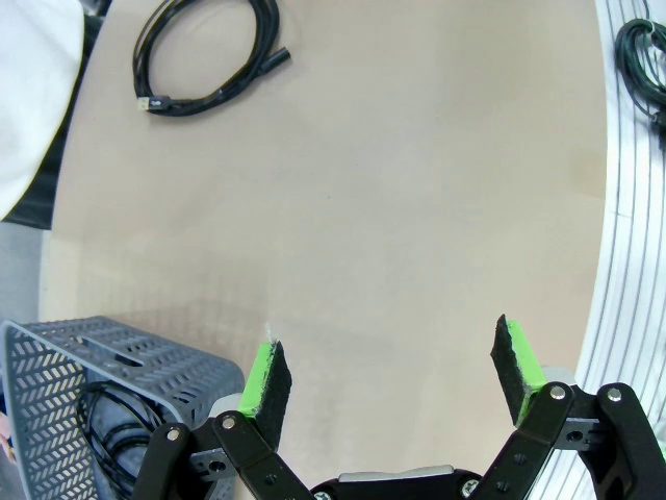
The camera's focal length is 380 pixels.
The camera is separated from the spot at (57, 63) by 325 millimetres.
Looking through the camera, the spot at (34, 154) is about 338 millimetres away.
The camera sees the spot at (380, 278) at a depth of 317 millimetres.
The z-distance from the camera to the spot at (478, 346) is 305 millimetres.
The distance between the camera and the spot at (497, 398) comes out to 302 millimetres.
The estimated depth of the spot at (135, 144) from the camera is 354 millimetres.
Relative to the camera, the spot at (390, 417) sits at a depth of 317 millimetres.
